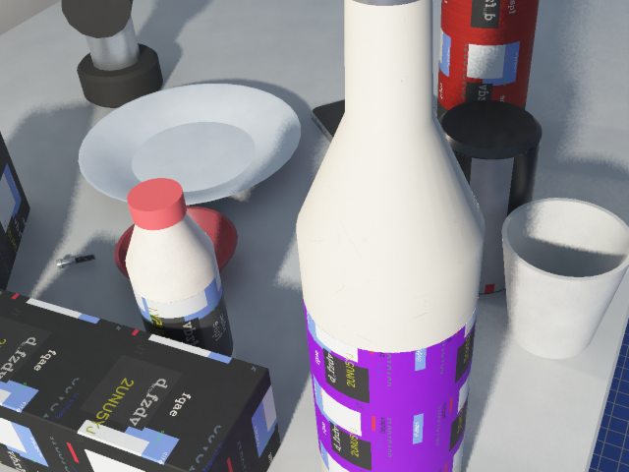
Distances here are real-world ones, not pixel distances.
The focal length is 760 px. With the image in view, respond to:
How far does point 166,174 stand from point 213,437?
0.340 metres

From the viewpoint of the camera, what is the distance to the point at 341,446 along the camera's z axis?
359 mm

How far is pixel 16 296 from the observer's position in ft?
1.506

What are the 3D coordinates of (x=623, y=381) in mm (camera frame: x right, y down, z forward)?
(555, 260, 1363)

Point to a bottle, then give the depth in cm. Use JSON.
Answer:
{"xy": [175, 269], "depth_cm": 41.7}

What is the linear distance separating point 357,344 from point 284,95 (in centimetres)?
49.9

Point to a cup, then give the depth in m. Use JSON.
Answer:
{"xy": [564, 250], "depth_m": 0.498}

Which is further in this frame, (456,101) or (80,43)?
(80,43)

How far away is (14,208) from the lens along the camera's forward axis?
0.607m

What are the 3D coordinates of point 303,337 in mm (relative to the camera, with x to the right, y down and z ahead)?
(-8, 69, 513)

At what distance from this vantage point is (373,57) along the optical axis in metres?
0.246

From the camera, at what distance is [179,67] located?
828 millimetres

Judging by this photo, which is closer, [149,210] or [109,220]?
[149,210]

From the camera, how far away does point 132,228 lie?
577mm

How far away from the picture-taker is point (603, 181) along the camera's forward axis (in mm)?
623

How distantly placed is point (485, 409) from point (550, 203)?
0.136 meters

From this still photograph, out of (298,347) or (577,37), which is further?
(577,37)

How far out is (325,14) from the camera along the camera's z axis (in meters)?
0.908

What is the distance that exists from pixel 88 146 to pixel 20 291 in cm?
16.7

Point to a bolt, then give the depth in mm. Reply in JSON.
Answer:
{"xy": [74, 261], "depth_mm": 582}

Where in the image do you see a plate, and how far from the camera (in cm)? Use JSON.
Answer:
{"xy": [192, 141], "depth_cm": 70.4}
